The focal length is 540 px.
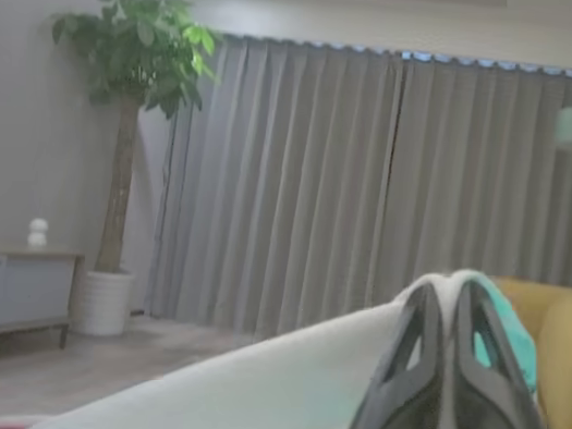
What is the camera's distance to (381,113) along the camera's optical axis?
143.50 inches

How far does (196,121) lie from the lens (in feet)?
13.477

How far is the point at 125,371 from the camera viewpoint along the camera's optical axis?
267.0cm

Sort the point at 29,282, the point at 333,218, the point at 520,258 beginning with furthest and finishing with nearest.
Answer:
the point at 333,218
the point at 520,258
the point at 29,282

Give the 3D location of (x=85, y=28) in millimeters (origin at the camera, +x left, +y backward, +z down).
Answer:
(989, -3218, -948)

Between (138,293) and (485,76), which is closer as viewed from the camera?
(485,76)

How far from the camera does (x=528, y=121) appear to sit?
129.86 inches

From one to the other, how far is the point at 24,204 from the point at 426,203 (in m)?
2.193

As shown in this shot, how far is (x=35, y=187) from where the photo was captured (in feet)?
10.430

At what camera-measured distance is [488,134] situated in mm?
3381

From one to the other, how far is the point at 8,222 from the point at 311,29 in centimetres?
211.6

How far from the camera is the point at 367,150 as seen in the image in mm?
3650

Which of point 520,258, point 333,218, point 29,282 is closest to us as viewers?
point 29,282

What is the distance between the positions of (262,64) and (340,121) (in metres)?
0.692

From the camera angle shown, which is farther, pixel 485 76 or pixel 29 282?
pixel 485 76

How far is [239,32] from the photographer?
13.159ft

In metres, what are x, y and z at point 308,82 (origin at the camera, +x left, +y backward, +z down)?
(-0.168, -3.848, -0.901)

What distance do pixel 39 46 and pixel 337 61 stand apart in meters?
1.676

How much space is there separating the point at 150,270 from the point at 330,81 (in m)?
1.788

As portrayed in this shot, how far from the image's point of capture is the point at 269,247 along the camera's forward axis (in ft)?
12.520

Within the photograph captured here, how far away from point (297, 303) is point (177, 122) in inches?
60.24

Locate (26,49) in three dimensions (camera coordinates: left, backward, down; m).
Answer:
(1.208, -3.080, -0.788)

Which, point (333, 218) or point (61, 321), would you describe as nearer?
point (61, 321)
